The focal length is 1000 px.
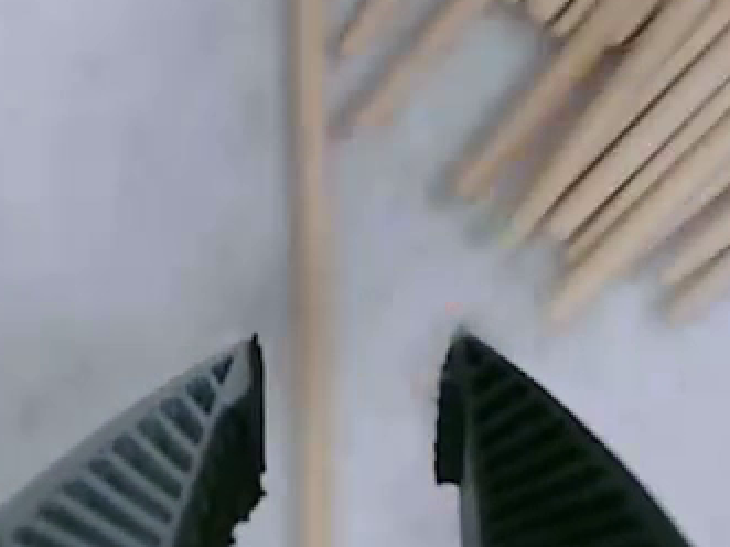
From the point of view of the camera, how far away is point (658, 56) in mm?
170

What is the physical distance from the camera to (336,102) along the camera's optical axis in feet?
0.602

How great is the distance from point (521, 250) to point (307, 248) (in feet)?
0.132

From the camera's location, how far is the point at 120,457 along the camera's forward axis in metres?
0.113

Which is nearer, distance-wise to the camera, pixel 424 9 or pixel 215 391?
pixel 215 391

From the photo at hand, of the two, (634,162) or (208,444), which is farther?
(634,162)

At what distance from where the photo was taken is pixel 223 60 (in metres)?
0.184

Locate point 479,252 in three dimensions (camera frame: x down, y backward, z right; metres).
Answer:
(-0.004, -0.189, 0.021)

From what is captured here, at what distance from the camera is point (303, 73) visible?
0.179 metres

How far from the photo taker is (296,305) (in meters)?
0.196

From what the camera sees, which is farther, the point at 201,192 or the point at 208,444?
the point at 201,192

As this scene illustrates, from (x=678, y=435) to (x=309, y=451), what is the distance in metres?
0.071

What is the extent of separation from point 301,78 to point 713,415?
0.098 m

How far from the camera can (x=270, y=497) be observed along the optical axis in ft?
0.700

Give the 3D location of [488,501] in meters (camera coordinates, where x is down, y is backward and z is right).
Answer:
(0.023, -0.106, 0.012)

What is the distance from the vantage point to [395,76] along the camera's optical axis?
0.178 m

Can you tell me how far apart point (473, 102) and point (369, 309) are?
0.044 m

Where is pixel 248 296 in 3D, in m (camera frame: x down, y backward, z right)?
(0.005, -0.197, -0.023)

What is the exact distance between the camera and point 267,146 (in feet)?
0.616

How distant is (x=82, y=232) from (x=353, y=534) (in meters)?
0.084

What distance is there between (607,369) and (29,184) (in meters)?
0.117
